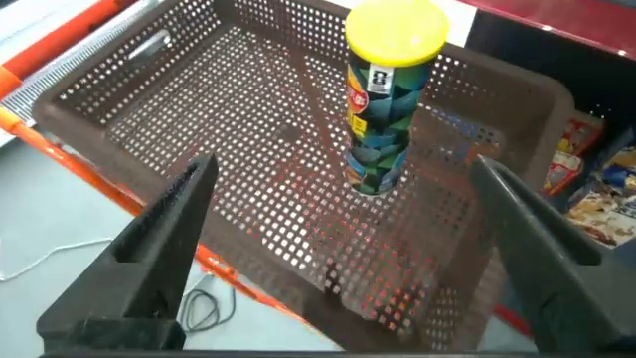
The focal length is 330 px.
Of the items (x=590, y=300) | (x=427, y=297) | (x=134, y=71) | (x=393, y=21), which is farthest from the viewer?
(x=134, y=71)

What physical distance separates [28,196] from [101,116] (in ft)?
4.407

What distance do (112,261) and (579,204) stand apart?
0.715 m

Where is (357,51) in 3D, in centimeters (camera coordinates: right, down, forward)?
(3.1, -10.2, 24.7)

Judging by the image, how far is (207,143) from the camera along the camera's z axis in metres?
0.462

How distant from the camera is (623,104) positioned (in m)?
0.539

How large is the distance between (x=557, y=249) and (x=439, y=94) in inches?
16.02

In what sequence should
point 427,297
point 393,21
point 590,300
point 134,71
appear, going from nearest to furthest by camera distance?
1. point 590,300
2. point 393,21
3. point 427,297
4. point 134,71

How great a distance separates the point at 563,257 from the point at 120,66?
545 mm

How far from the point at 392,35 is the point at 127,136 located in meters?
0.400

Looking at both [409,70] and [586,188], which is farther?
[586,188]

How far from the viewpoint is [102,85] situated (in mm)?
454

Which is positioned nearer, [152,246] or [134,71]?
[152,246]

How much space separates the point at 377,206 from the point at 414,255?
0.074m

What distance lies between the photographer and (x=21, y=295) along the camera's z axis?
1.228 m

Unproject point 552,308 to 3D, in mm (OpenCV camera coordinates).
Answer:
(60, 32, 83)

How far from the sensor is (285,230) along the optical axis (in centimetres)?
41.0

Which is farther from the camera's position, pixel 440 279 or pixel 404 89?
pixel 440 279

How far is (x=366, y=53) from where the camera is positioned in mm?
243

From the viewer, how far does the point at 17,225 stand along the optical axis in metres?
1.355

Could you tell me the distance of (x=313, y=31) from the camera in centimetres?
48.9

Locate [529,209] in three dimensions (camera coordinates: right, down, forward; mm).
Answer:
(65, 7, 99)

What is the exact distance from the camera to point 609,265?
0.079 m
